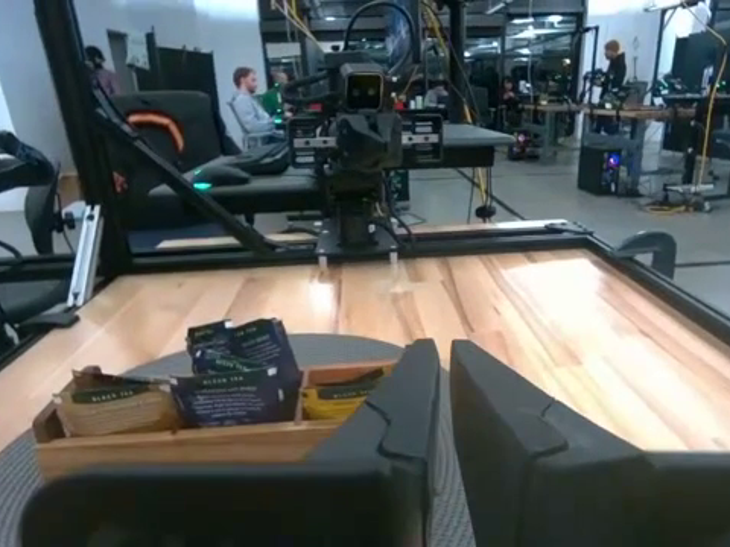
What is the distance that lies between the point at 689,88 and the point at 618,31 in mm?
933

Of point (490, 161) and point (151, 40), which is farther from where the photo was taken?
point (151, 40)

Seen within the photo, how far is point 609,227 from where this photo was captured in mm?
3819

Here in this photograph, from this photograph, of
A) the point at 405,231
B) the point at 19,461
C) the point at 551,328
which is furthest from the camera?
the point at 405,231

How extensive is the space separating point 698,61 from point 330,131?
5384mm

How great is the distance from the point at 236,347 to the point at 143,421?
2.80 inches

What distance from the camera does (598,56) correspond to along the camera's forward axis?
4960 millimetres

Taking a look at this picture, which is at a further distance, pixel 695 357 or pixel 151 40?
pixel 151 40

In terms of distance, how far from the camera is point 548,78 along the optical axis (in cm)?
522.0

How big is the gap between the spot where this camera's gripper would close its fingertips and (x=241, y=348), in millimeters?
255

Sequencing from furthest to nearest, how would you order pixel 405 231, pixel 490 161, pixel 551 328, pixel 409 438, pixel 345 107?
pixel 490 161, pixel 405 231, pixel 345 107, pixel 551 328, pixel 409 438

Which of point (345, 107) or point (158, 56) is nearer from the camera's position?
point (345, 107)

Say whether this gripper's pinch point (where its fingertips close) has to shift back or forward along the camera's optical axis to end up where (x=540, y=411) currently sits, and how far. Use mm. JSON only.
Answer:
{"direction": "back", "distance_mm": 38}

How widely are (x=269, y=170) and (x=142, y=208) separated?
105.2 centimetres

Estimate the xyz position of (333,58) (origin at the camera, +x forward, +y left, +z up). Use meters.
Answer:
(0.616, 0.038, 0.267)

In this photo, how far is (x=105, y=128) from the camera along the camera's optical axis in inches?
27.23

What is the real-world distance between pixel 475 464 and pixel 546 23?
594.5 cm

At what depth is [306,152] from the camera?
57.8cm

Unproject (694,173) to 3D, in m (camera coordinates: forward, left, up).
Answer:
(4.690, -3.298, 0.999)

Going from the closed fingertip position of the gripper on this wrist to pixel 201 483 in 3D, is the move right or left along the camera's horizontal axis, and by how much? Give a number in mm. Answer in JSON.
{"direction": "left", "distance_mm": 30}

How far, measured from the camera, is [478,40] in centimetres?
514.2

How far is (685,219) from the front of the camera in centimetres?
398.9

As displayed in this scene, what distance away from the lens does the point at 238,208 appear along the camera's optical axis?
1055 mm

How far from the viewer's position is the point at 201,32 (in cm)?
504.1

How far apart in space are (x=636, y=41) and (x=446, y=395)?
5661mm

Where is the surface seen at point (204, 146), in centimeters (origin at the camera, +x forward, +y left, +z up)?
(219.1, 69.2, 55.1)

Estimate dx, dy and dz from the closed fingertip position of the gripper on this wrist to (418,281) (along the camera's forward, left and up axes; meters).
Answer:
(0.566, -0.057, 0.008)
